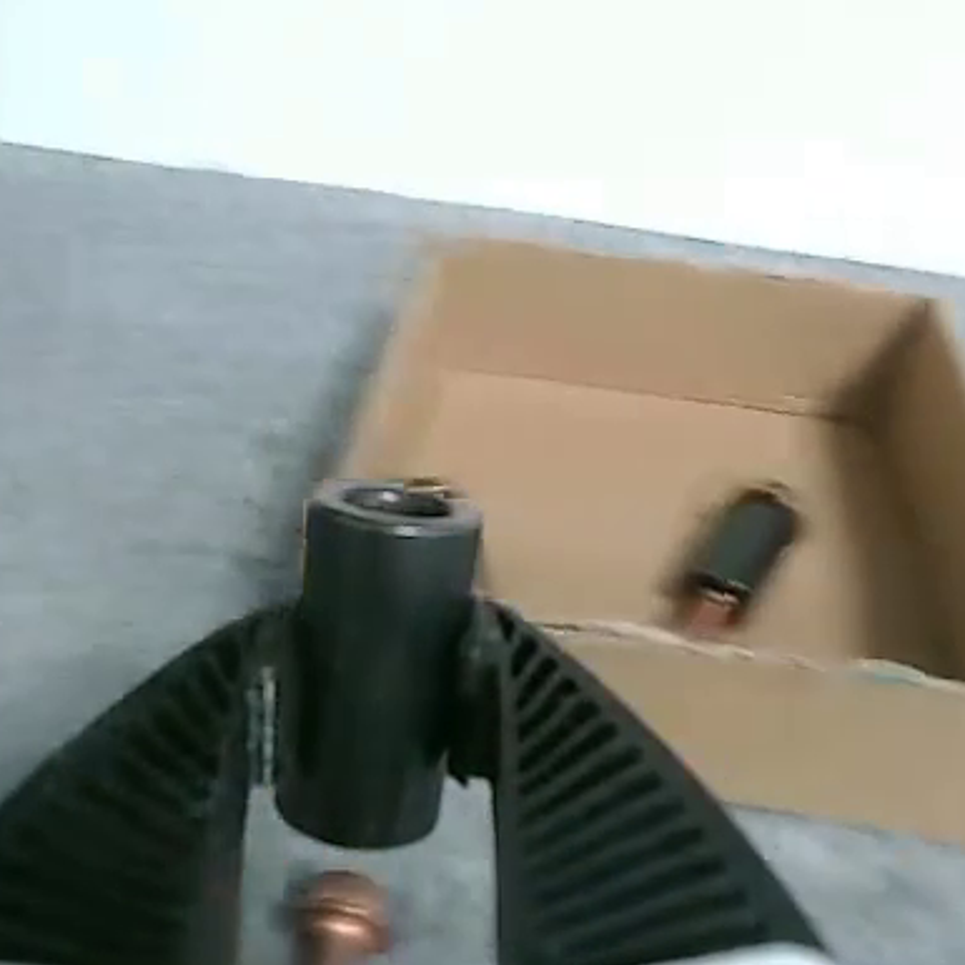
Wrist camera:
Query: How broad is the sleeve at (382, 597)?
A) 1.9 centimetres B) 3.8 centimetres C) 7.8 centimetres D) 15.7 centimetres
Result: A)
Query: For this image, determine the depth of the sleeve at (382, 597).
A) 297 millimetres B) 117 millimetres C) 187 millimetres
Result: B)
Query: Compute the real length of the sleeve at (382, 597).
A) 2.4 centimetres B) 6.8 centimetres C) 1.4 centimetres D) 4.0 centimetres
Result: D)
